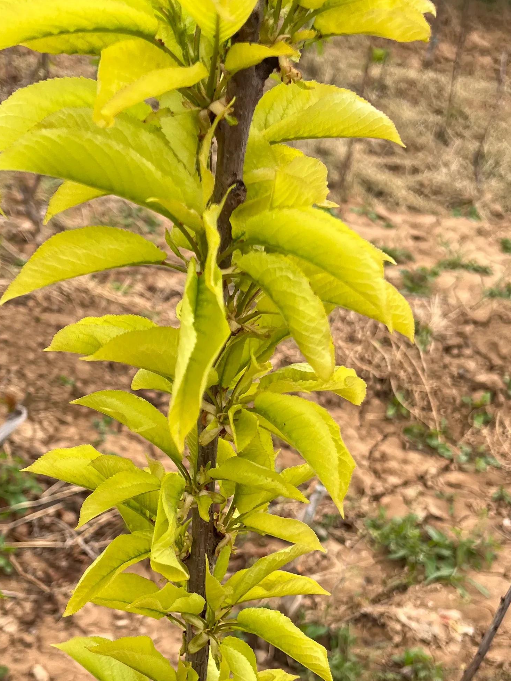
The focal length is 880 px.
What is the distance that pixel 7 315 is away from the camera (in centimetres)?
358

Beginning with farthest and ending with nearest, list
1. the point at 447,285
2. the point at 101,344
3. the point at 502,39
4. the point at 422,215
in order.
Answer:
1. the point at 502,39
2. the point at 422,215
3. the point at 447,285
4. the point at 101,344

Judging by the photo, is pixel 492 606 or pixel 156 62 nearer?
pixel 156 62

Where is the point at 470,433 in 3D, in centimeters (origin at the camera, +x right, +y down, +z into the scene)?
(94, 41, 383)

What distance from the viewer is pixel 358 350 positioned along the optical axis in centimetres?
408

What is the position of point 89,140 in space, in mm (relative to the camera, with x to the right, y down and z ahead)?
(-135, -162, 721)

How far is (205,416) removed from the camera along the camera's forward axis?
876 millimetres

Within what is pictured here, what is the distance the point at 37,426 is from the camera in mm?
3079

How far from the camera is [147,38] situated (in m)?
0.75

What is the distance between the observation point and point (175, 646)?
8.33ft

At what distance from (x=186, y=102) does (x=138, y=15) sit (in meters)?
0.10

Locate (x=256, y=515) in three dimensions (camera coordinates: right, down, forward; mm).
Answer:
(0, 187, 929)

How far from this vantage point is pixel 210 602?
0.91m

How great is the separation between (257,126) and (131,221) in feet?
12.5

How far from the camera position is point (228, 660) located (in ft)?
2.87

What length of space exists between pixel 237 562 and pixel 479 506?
108cm

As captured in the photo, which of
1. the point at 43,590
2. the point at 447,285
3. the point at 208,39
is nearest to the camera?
the point at 208,39

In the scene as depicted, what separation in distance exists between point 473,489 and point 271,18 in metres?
3.00

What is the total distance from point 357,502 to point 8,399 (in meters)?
1.34

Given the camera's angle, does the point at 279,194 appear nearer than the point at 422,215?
Yes

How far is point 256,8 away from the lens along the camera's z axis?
0.77 meters

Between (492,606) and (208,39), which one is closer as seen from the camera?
(208,39)

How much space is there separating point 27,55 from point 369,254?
6.25 metres
